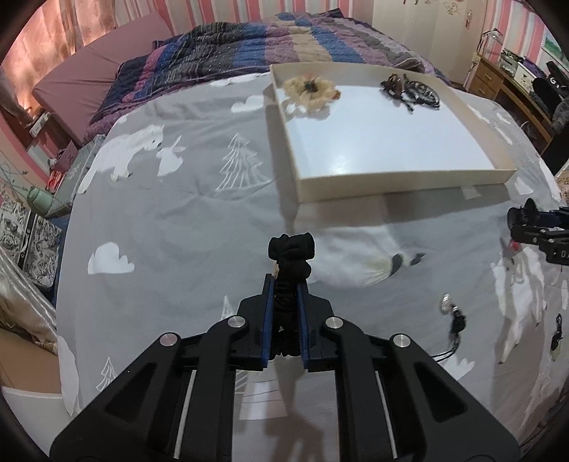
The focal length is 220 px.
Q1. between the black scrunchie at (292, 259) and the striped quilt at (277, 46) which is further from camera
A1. the striped quilt

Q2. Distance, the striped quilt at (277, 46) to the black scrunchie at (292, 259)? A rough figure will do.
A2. roughly 1312 mm

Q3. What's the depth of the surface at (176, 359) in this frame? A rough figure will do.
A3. roughly 54 mm

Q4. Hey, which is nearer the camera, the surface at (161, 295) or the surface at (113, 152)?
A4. the surface at (161, 295)

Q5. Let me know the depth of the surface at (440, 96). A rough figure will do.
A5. roughly 288 mm

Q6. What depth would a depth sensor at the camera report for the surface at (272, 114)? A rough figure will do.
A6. roughly 253 mm

